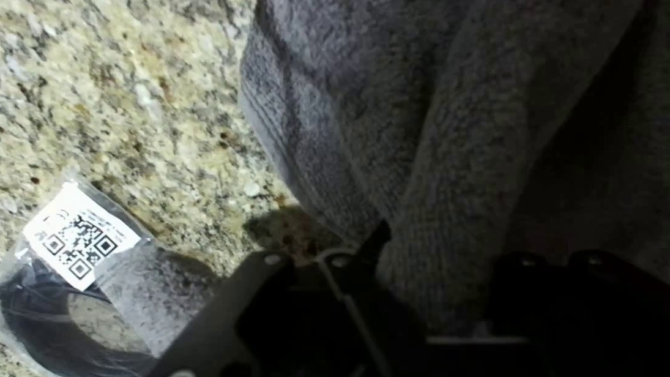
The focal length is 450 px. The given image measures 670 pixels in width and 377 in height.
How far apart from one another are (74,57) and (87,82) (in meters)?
0.01

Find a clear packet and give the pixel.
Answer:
(82, 242)

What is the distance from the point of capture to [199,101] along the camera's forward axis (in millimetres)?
239

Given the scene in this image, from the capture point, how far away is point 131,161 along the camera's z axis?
262 millimetres

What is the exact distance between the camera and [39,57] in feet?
0.77

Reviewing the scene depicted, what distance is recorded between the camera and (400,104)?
0.553 feet

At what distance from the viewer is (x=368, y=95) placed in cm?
17.5

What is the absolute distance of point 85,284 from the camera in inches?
10.78

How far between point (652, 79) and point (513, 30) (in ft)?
0.28

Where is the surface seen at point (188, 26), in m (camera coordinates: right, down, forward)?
(-0.071, -0.078, 0.219)

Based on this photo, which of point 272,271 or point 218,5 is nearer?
point 272,271

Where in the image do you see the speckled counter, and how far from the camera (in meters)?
[91, 89], 0.240 meters

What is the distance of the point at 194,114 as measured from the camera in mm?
243

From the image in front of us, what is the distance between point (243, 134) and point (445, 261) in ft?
0.51

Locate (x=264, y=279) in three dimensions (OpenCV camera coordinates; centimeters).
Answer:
(-1.8, 2.4, 11.6)

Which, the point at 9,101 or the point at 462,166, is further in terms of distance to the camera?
the point at 9,101

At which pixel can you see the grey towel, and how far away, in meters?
[366,70], 0.175 meters

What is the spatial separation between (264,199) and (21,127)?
143 millimetres

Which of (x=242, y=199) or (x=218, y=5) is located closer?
(x=218, y=5)

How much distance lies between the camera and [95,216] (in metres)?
0.27
